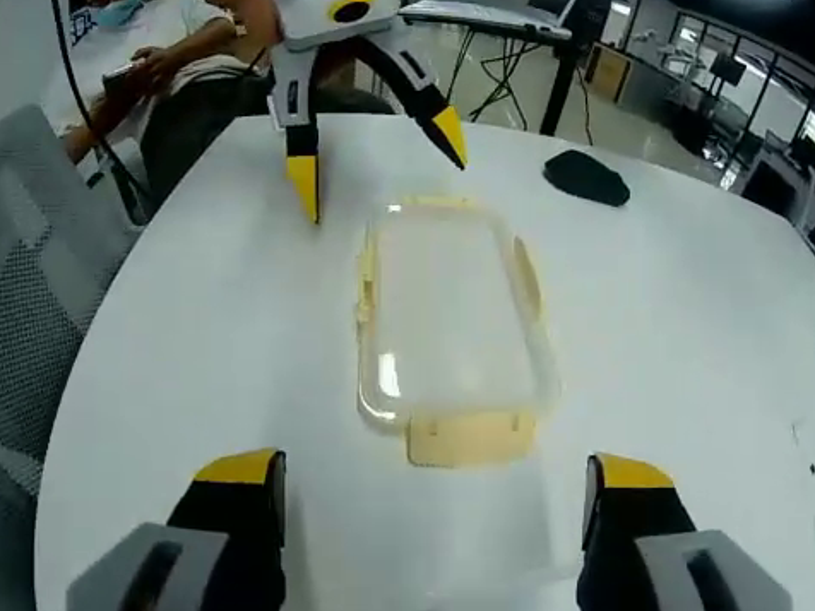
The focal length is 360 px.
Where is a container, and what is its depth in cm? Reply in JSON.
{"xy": [452, 315], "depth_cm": 22.3}
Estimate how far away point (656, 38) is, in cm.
354.1
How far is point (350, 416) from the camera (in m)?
0.170
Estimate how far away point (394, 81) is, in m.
0.240
